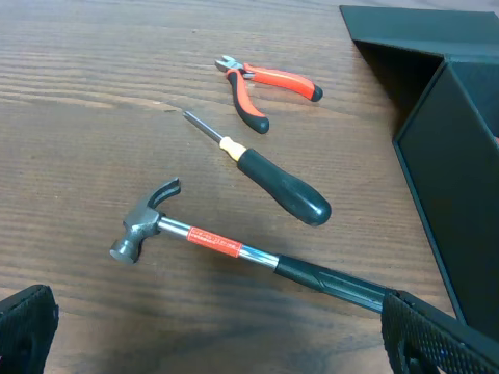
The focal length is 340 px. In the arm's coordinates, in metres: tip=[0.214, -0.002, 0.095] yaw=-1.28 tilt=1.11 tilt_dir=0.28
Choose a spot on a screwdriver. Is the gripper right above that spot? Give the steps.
Screwdriver: pixel (300, 201)
Spot straight below the gripper: (213, 370)
Gap right in the image ≈ 0.056 m
Gap up in the image ≈ 0.100 m
Image right, in the arm's axes = (cos(yaw), sin(yaw)) = (cos(-1.28), sin(-1.28)) = (0.287, -0.958)
Image up, in the arm's axes = (-sin(yaw), cos(yaw)) = (0.958, 0.287)
Move = gap right · image right + gap up · image up = 0.056 · (0.287, -0.958) + 0.100 · (0.958, 0.287) = (0.112, -0.025) m
New position = tip + move = (0.214, -0.002) + (0.112, -0.025) = (0.326, -0.027) m
Distance to move = √(0.112² + (-0.025)²) = 0.115 m
Lined up (within 0.02 m)? 0.115 ≥ 0.02, so no
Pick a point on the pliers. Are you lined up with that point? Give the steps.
Pliers: pixel (241, 72)
Spot straight below the gripper: (213, 370)
Gap right in the image ≈ 0.020 m
Gap up in the image ≈ 0.253 m
Image right, in the arm's axes = (cos(yaw), sin(yaw)) = (cos(-1.28), sin(-1.28)) = (0.287, -0.958)
Image up, in the arm's axes = (-sin(yaw), cos(yaw)) = (0.958, 0.287)
Move = gap right · image right + gap up · image up = 0.020 · (0.287, -0.958) + 0.253 · (0.958, 0.287) = (0.248, 0.053) m
New position = tip + move = (0.214, -0.002) + (0.248, 0.053) = (0.462, 0.051) m
Distance to move = √(0.248² + 0.053²) = 0.254 m
Lined up (within 0.02 m)? 0.254 ≥ 0.02, so no
